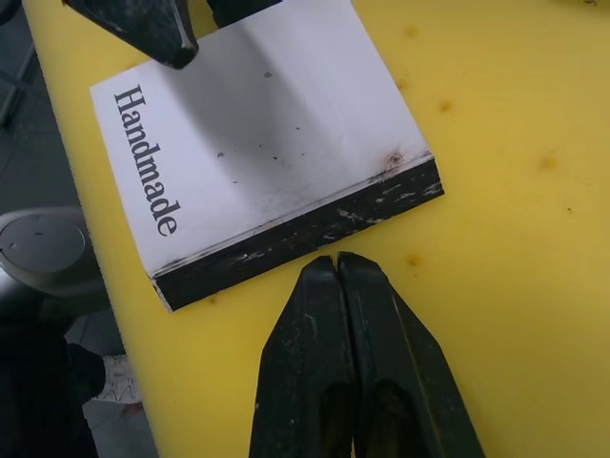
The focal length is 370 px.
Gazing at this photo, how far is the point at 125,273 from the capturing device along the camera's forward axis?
0.114 m

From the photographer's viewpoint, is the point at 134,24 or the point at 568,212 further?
the point at 568,212

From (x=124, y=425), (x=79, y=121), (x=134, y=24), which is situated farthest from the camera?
(x=124, y=425)

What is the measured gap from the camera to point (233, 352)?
3.94 inches

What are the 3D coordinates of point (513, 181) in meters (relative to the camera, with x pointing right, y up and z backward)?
(0.058, 0.012, -0.103)

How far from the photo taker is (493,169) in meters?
0.105

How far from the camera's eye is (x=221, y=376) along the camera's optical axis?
9.9cm

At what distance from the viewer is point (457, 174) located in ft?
0.349

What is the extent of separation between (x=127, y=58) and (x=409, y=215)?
12.6 cm

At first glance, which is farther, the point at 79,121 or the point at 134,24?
the point at 79,121

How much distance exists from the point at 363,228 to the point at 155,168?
0.061 meters

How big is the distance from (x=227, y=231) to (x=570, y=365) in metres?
0.089

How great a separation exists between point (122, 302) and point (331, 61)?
0.095m

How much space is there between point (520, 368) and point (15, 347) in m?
0.303

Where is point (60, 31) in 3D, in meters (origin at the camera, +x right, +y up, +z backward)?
(-0.106, 0.085, -0.161)

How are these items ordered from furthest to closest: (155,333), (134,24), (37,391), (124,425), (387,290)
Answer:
(124,425) → (37,391) → (155,333) → (387,290) → (134,24)

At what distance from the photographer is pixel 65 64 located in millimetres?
153

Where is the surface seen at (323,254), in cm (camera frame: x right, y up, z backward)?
(0.6, -0.8, -10.5)

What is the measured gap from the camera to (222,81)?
0.112 metres

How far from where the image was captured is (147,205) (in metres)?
0.103

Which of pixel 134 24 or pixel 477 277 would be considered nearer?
pixel 134 24

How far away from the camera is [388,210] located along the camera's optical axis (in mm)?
103
